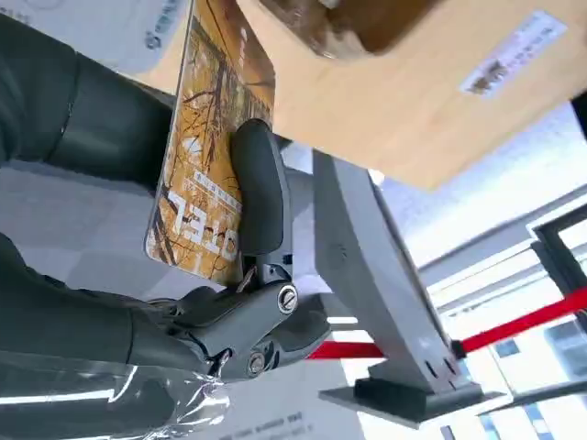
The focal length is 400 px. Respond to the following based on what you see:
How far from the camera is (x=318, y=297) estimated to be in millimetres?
3464

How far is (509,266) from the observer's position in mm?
3495

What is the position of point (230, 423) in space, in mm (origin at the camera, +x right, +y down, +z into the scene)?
(-641, 2074, 3948)

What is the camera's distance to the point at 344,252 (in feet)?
4.347

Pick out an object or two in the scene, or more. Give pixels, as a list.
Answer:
- card [211,151]

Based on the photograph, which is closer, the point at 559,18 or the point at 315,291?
the point at 559,18

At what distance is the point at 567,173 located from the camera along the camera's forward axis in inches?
104.21

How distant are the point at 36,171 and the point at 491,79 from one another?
1.528 meters

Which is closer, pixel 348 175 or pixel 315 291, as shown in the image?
pixel 348 175

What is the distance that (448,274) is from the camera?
3.408 meters

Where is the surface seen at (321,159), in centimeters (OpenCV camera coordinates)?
(9.9, -22.4, 147.5)

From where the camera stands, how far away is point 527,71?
0.419 meters

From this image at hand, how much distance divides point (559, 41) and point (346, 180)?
1.042 m

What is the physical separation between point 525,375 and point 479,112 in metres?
3.637

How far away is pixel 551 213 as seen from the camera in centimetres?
302.1

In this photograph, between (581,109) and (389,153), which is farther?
(581,109)

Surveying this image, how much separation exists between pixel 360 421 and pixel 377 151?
2.919m

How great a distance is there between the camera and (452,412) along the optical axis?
0.989 meters
